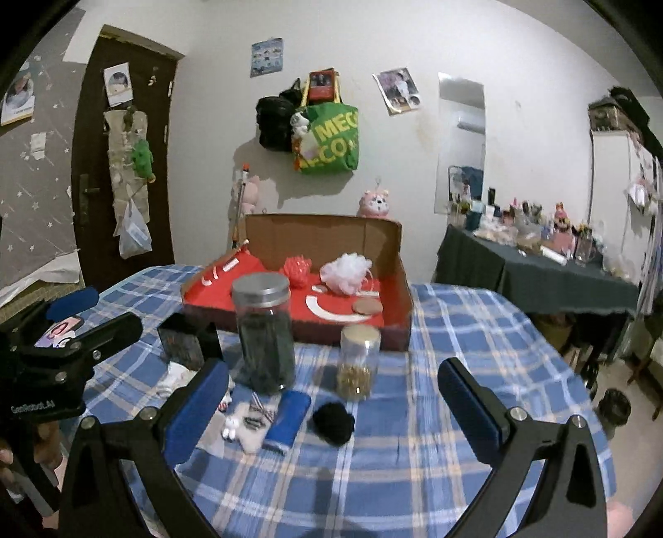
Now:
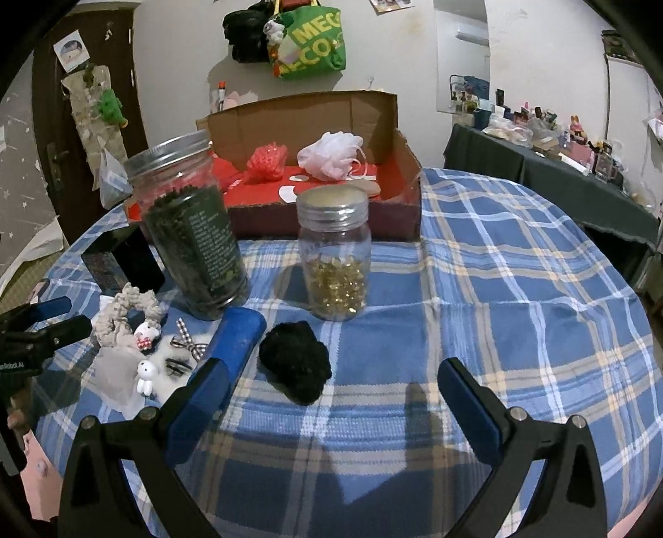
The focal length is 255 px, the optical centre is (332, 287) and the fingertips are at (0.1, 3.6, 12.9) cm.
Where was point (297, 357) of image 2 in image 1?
[340, 422]
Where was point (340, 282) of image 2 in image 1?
[359, 380]
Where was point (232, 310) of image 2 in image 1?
[288, 392]
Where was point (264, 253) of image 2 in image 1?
[305, 354]
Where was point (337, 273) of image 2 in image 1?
[357, 375]
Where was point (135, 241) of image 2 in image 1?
[209, 329]
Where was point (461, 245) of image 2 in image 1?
[436, 353]
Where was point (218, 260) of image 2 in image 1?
[285, 362]
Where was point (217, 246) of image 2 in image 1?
[288, 353]
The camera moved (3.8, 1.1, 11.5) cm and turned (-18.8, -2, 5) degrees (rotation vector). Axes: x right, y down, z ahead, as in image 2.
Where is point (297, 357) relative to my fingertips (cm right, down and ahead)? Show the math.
In image 1: (340, 422)
Lens distortion: large, but it has little effect on this depth
With the camera's turn undone = (340, 422) rotated by (18.8, 2, -5) degrees = (355, 327)
Shift in x = 355 - 297 = 58 px
Pixels from centre = 355 - 332 = 23 px
Depth = (focal length * move right - pixels from centre * move ahead) / shift = (255 * 3.8 - 23 * 11.5) / 58 = (969 - 264.5) / 58 = 704.5 / 58 = 12.1 cm
Right of the camera ≈ -1.7 cm
Down from the camera ≈ 3.5 cm
Offset = (right, down, depth) - fingertips = (-1.7, 3.5, 12.1) - (0.1, 3.6, 12.9) = (-1.8, -0.1, -0.8) cm
Would the fingertips close on that exact spot? yes
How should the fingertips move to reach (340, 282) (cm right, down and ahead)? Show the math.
In image 1: (359, 380)
Lens distortion: too large to triangulate
Estimated depth ≈ 15.2 cm
Right of the camera = (x - centre x) * depth / focal length = (340 - 332) * 15.2 / 255 = 0.5 cm
Down from the camera = (y - centre y) * depth / focal length = (282 - 287) * 15.2 / 255 = -0.3 cm
Offset = (right, down, depth) - fingertips = (0.5, -0.3, 15.2) - (0.1, 3.6, 12.9) = (0.4, -3.9, 2.3) cm
Would the fingertips close on that exact spot? no
